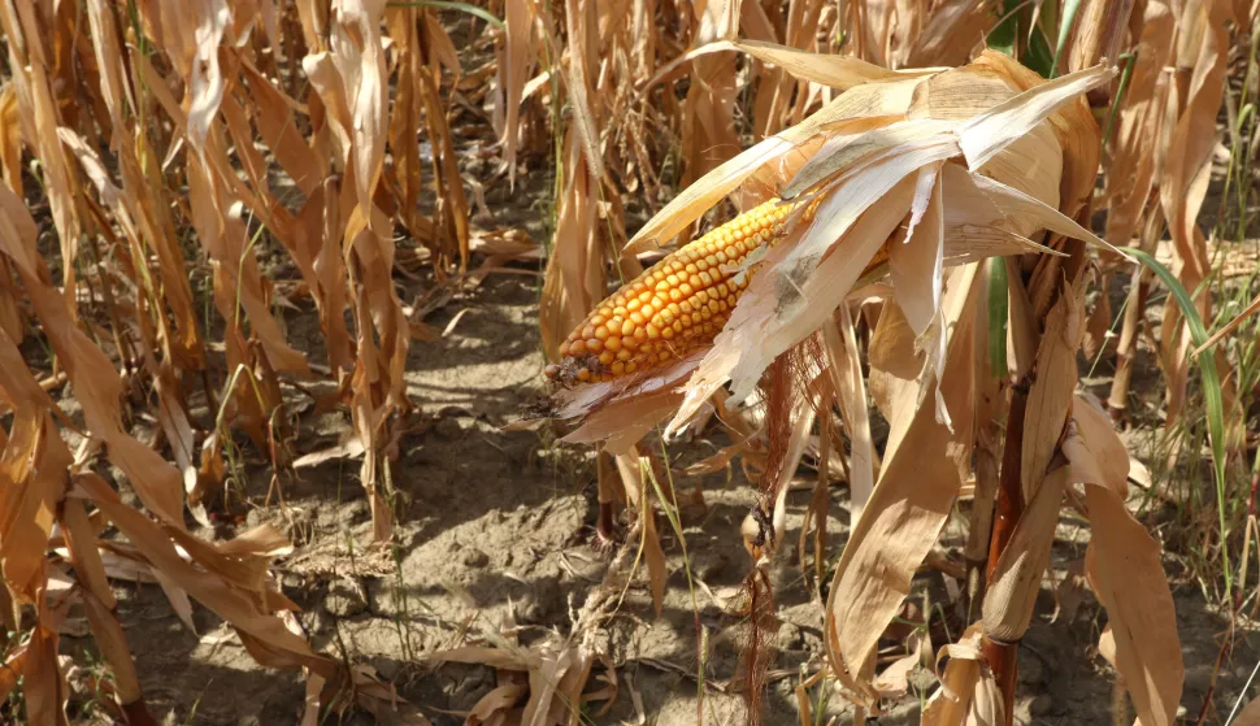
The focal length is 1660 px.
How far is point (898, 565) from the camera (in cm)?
74.9
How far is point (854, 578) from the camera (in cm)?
74.9
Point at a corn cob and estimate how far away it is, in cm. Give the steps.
Position in the image: (677, 300)
Opposite edges: (550, 378), (815, 209)
Size in pixels = sqrt((815 - 550)**2 + (378 - 209)**2) = 314 px
Physical size ~ 11.9 cm
Distance = focal length * physical size / size in pixels = 1660 * 11.9 / 314 = 62.9 cm
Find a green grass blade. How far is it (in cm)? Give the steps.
Position in the image: (1207, 390)
Opposite edges: (1150, 255), (1230, 600)
Size in pixels = sqrt((1230 - 1150)**2 + (600 - 255)**2) = 354 px
Physical size ~ 14.6 cm
Distance = focal length * physical size / size in pixels = 1660 * 14.6 / 354 = 68.5 cm
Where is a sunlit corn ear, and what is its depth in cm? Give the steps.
Position in the image: (848, 224)
Opposite edges: (556, 379), (1109, 75)
Size in pixels = sqrt((1109 - 556)**2 + (379 - 75)**2) = 631 px
Physical size ~ 23.2 cm
Distance = focal length * physical size / size in pixels = 1660 * 23.2 / 631 = 61.0 cm
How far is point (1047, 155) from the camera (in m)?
0.640
